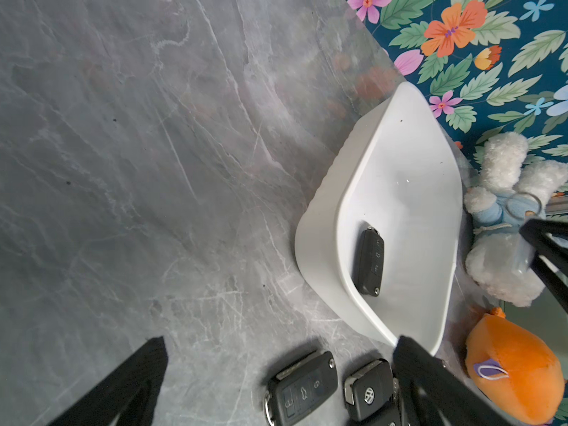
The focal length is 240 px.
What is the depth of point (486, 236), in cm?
44.7
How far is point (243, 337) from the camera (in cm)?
17.6
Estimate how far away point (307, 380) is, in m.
0.18
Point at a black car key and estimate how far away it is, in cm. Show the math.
Position in the image: (300, 388)
Endpoints: (286, 368), (314, 409)
Size in the image = sqrt((314 - 286)^2 + (409 - 368)^2) = 50 px
Actual size: about 3.7 cm
Depth = focal length * actual size / size in the image = 240 * 3.7 / 50 = 17.8 cm
